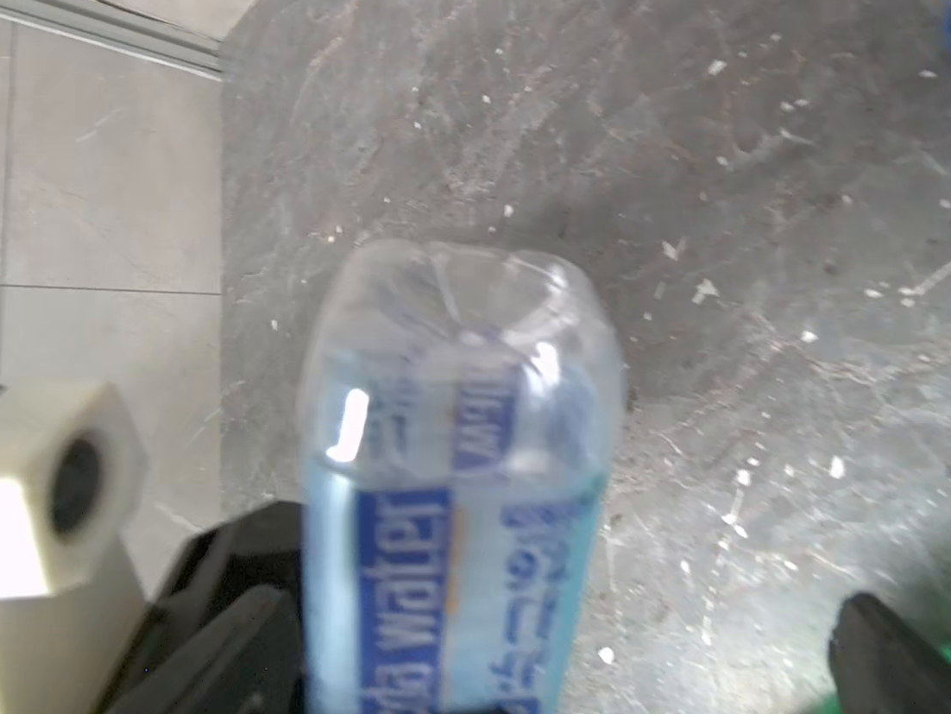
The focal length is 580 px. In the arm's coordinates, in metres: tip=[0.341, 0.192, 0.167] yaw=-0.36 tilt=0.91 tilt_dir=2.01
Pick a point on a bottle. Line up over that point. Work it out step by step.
Bottle: pixel (487, 525)
Going straight down, the gripper lands at: (850, 475)
Gap right in the picture: about -0.013 m
Gap up in the picture: about 0.012 m (measured parallel to the ground, though from here the point appears below the landing spot)
Picture right, in the arm's axes = (cos(yaw), sin(yaw)) = (cos(-0.36), sin(-0.36)) = (0.936, -0.352)
Picture up, in the arm's axes = (-sin(yaw), cos(yaw)) = (0.352, 0.936)
Move = gap right * picture right + gap up * picture up = -0.013 * (0.936, -0.352) + 0.012 * (0.352, 0.936) = (-0.008, 0.016) m
Target = tip + move = (0.341, 0.192) + (-0.008, 0.016) = (0.333, 0.208) m
Length of the move = sqrt((-0.008)^2 + 0.016^2) = 0.018 m
Lined up before the move (within 0.02 m)? 0.018 < 0.02, so yes
